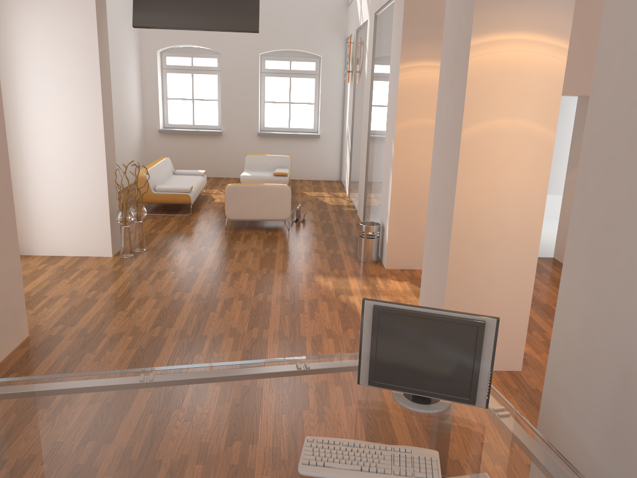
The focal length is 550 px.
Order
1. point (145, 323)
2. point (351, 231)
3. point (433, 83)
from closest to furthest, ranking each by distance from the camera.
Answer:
point (145, 323)
point (433, 83)
point (351, 231)

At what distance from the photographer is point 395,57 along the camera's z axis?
596 centimetres

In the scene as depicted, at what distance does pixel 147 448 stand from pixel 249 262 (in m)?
4.48

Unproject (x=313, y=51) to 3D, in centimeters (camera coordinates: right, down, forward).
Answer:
(-10, -391, 1154)

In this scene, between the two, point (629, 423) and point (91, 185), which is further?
point (91, 185)

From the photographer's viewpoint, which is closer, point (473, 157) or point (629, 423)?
point (629, 423)

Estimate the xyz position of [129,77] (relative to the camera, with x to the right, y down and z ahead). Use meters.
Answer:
(-3.67, -3.13, 10.68)

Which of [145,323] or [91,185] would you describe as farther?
[91,185]

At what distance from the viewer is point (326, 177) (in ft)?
40.2

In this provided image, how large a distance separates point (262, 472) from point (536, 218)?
2.74m

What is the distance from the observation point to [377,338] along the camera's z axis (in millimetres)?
2188

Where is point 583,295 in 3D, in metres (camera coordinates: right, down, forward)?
(1.00, 0.21, 2.08)

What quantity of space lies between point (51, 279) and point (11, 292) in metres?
1.60

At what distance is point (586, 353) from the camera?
2.04 m

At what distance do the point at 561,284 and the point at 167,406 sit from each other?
1.65 m

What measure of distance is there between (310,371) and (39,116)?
4961 mm

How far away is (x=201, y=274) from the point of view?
5.90 m

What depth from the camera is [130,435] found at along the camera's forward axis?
6.45ft

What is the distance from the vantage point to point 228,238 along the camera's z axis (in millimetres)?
7325

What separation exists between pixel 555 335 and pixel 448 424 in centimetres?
60

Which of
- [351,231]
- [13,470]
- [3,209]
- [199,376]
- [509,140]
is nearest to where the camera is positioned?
[13,470]

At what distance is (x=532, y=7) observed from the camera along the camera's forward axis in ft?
11.2

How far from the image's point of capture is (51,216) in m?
6.24
